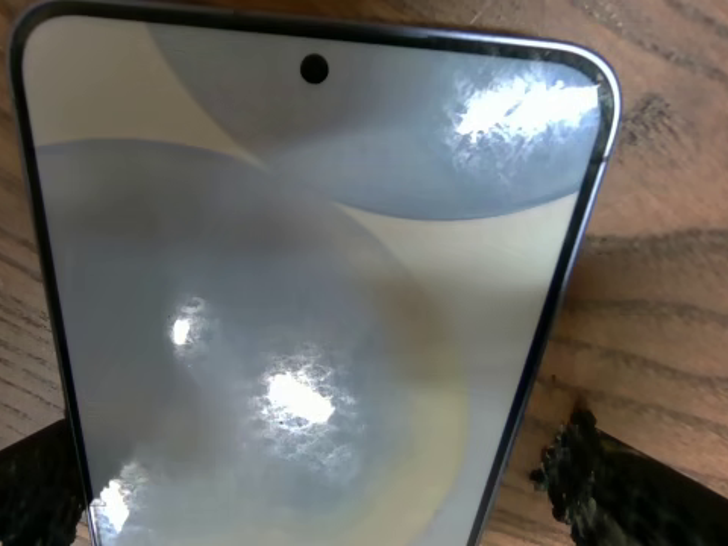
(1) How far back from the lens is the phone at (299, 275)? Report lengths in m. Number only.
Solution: 0.07
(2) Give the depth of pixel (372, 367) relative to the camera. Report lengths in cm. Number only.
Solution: 8
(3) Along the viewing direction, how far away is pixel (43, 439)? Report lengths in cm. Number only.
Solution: 8
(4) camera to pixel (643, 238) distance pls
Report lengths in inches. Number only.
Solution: 3
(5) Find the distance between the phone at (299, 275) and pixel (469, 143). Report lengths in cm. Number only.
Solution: 3
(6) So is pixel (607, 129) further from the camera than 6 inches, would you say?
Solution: No.
